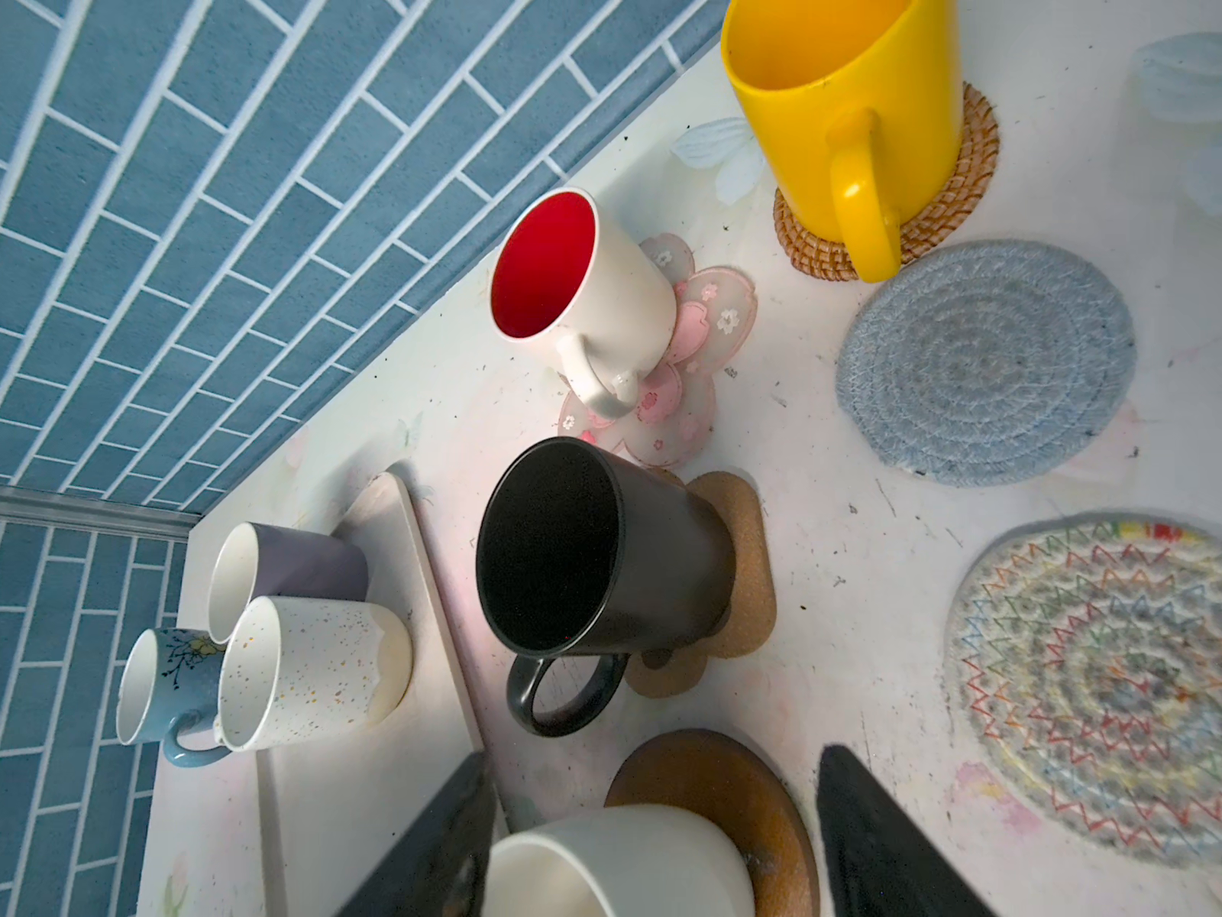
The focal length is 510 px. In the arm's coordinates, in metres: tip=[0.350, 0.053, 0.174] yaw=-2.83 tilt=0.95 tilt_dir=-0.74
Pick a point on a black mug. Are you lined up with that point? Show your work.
Black mug: at (654, 562)
Spot straight below the gripper: (860, 709)
Offset right in the image: about -0.050 m
Offset up in the image: about 0.052 m
Image right, in the arm's axes = (cos(yaw), sin(yaw)) = (cos(-2.83), sin(-2.83)) = (-0.952, -0.307)
Image up, in the arm's axes = (-sin(yaw), cos(yaw)) = (0.307, -0.952)
Move = offset right * image right + offset up * image up = -0.050 * (-0.952, -0.307) + 0.052 * (0.307, -0.952) = (0.064, -0.034) m
Goal = tip + move = (0.350, 0.053) + (0.064, -0.034) = (0.414, 0.019) m
Length of the move = sqrt(0.064^2 + (-0.034)^2) = 0.072 m
Lined up (within 0.02 m)? 0.072 >= 0.02, so no
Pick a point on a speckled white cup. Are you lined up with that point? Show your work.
Speckled white cup: at (318, 657)
Spot straight below the gripper: (860, 709)
Offset right in the image: about -0.317 m
Offset up in the image: about 0.016 m
Image right, in the arm's axes = (cos(yaw), sin(yaw)) = (cos(-2.83), sin(-2.83)) = (-0.952, -0.307)
Image up, in the arm's axes = (-sin(yaw), cos(yaw)) = (0.307, -0.952)
Move = offset right * image right + offset up * image up = -0.317 * (-0.952, -0.307) + 0.016 * (0.307, -0.952) = (0.307, 0.082) m
Goal = tip + move = (0.350, 0.053) + (0.307, 0.082) = (0.657, 0.135) m
Length of the move = sqrt(0.307^2 + 0.082^2) = 0.318 m
Lined up (within 0.02 m)? 0.318 >= 0.02, so no
